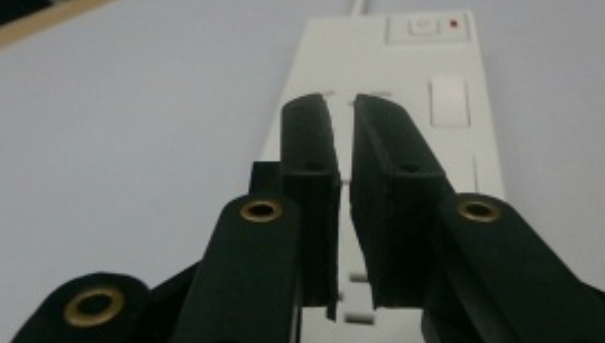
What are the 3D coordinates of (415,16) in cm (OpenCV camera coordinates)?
(5.8, -7.9, 24.5)

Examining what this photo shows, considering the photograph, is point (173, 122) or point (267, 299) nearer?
point (267, 299)

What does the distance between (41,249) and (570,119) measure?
0.23 meters

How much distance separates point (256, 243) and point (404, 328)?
3.34 inches

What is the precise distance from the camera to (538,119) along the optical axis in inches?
8.33

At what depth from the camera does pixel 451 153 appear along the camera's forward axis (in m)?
0.17

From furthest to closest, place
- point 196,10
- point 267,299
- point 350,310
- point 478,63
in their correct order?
point 196,10 > point 478,63 > point 350,310 > point 267,299

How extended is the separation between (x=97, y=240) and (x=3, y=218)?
0.182ft

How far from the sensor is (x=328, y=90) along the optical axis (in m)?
0.21

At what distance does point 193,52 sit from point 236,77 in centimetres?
4.8

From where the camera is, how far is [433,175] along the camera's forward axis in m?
0.08

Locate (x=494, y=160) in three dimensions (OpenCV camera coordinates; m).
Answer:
(0.065, -0.004, 0.163)

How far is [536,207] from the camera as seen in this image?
7.00 inches

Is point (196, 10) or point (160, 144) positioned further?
point (196, 10)

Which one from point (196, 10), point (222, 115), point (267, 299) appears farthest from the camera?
point (196, 10)

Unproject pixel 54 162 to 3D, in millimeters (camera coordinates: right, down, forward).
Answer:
(-125, -5, 246)

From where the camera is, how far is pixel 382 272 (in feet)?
0.28

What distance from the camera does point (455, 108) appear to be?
0.610ft

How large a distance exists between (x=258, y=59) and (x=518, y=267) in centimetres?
24.4

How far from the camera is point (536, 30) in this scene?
264 mm

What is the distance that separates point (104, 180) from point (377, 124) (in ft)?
0.56

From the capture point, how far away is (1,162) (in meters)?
0.25

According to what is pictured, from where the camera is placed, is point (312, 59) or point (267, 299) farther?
point (312, 59)
